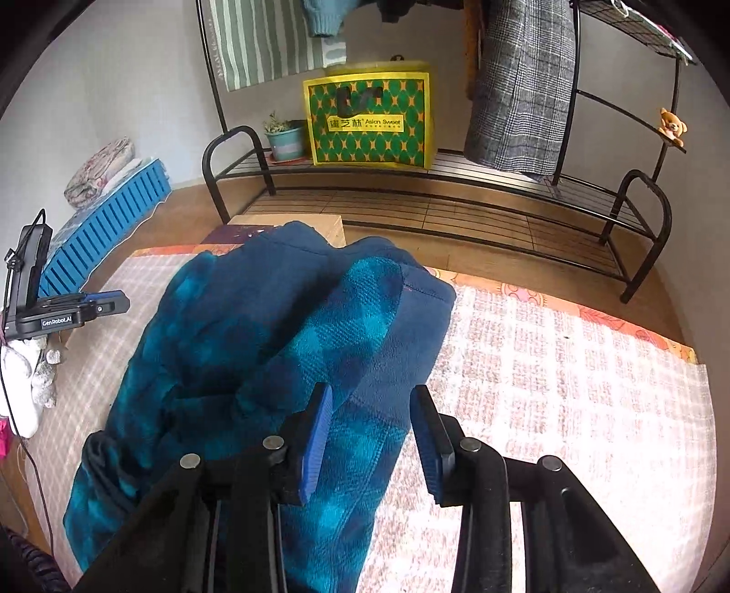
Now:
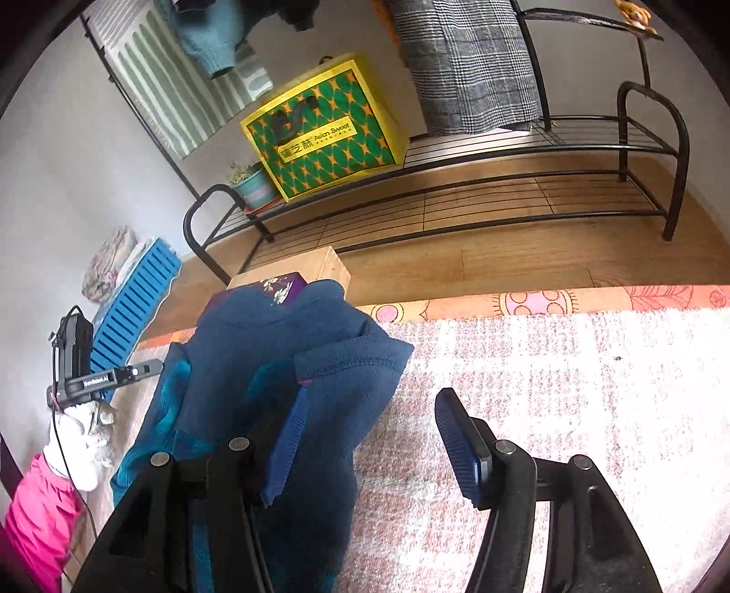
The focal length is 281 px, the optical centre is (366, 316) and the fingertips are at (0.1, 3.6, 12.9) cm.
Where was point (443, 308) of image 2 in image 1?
[466, 279]
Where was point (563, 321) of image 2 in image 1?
[537, 308]
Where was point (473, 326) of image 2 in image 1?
[484, 295]
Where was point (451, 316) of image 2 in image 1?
[471, 285]
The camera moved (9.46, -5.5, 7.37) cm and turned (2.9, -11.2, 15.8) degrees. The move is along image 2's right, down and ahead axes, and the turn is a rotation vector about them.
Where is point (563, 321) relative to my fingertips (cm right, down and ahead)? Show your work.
Match in image 1: (537, 308)
Lens distortion: too large to triangulate
Estimated depth ≈ 14.5 cm
Right of the camera ≈ 12.4 cm
Down from the camera ≈ 0.4 cm
Offset = (right, down, depth) - fingertips = (12.4, 0.4, 14.5) - (0.1, 3.6, 12.9) = (12.3, -3.2, 1.6) cm
Between the fingers? no
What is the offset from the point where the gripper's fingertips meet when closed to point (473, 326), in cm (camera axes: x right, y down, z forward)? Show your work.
Match in image 1: (484, 295)
Lens distortion: too large to triangulate
Estimated depth ≈ 17.0 cm
Right of the camera ≈ 6.8 cm
Down from the camera ≈ 0.7 cm
Offset = (right, down, depth) - fingertips = (6.8, 0.7, 17.0) - (0.1, 3.6, 12.9) = (6.7, -2.9, 4.1) cm
Between the fingers? no
